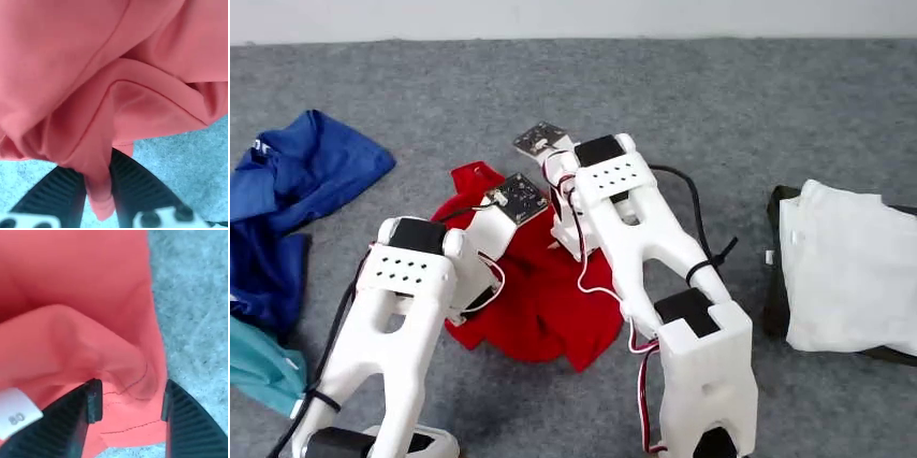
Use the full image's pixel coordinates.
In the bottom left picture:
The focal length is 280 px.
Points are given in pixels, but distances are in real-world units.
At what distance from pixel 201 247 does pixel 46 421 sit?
0.316 feet

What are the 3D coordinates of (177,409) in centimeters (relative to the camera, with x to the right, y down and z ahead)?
(2.6, 2.6, 11.1)

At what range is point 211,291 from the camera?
5.09 inches

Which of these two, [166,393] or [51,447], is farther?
[166,393]

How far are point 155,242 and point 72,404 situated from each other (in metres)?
0.08

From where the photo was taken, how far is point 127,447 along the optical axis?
0.580 feet

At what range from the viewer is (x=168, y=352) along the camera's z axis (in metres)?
0.14

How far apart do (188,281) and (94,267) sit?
0.151ft

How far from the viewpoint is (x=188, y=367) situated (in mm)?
148

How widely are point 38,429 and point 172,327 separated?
0.08 meters

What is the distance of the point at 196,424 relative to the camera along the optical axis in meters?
0.10

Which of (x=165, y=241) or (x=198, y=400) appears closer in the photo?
(x=165, y=241)

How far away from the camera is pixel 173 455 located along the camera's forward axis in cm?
8.5

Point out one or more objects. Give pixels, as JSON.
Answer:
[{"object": "white label", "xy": [5, 413]}, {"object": "red shirt", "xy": [61, 274]}]

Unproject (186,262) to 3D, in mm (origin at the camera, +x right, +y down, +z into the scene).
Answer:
(33, -37, 124)

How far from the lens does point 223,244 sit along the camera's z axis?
120mm

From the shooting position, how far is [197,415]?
0.11 m
